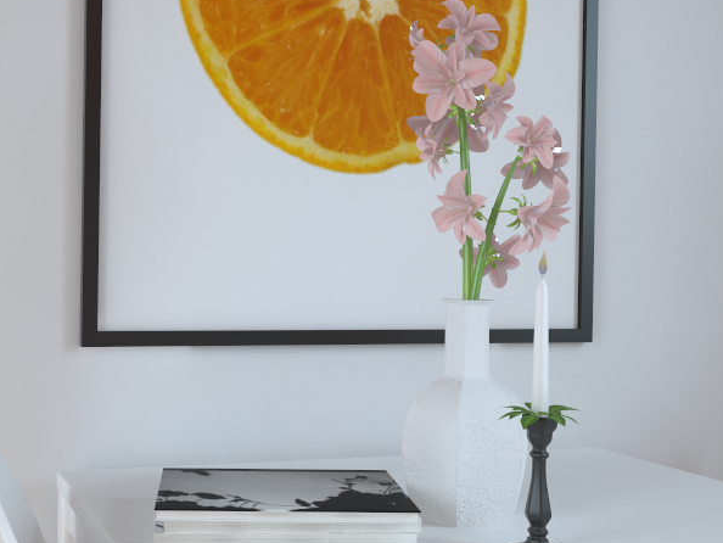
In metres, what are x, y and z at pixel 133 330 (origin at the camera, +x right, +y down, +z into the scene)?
(-0.31, 0.08, 1.44)

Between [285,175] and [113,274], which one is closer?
[113,274]

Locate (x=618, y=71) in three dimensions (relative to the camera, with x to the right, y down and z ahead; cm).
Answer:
(40, -32, 177)

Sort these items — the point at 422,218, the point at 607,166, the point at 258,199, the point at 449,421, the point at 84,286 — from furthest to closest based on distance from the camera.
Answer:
1. the point at 607,166
2. the point at 422,218
3. the point at 258,199
4. the point at 84,286
5. the point at 449,421

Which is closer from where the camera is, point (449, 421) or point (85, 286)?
point (449, 421)

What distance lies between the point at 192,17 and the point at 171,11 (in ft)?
0.10

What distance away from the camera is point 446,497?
3.81 feet

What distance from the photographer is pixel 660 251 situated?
181 centimetres

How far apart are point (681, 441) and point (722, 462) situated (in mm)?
91

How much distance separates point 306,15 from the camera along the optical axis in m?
1.54

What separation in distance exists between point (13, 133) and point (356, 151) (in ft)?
1.60

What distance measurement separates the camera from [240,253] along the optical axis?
1.50 metres

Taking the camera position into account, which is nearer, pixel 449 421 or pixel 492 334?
pixel 449 421

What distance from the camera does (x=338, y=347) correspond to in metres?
1.58

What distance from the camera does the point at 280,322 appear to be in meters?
1.53

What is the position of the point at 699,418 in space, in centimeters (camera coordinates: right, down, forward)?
(55, 24, 184)

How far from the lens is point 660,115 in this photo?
1804 mm

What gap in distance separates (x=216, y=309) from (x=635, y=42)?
82 cm

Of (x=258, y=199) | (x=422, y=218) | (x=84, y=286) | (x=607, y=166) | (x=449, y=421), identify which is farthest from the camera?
(x=607, y=166)

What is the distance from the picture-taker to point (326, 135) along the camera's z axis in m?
1.55

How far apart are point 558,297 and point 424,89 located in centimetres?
61

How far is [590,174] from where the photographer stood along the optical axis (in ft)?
5.68

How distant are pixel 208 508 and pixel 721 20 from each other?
1274 millimetres
